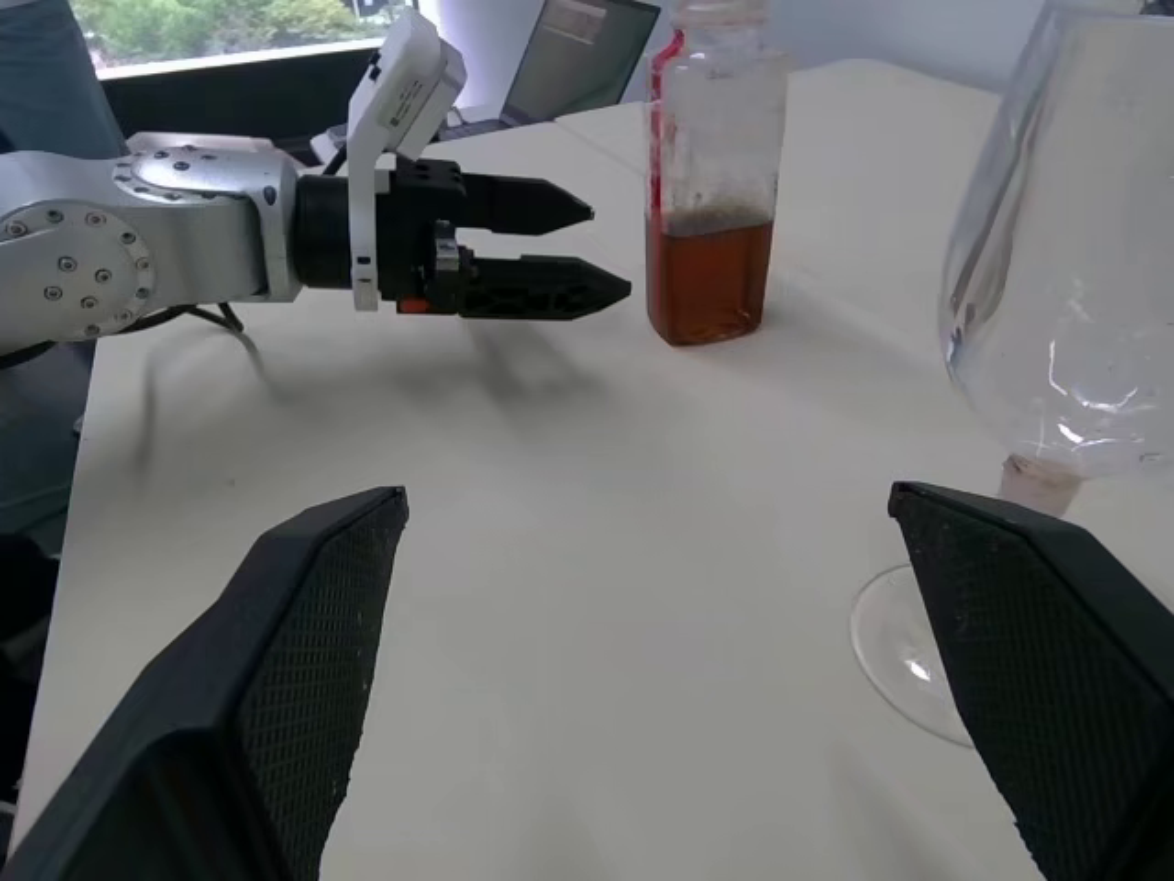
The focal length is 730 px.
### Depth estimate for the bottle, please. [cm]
30

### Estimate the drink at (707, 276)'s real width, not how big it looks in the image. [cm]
6

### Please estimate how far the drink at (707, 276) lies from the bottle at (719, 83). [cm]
9

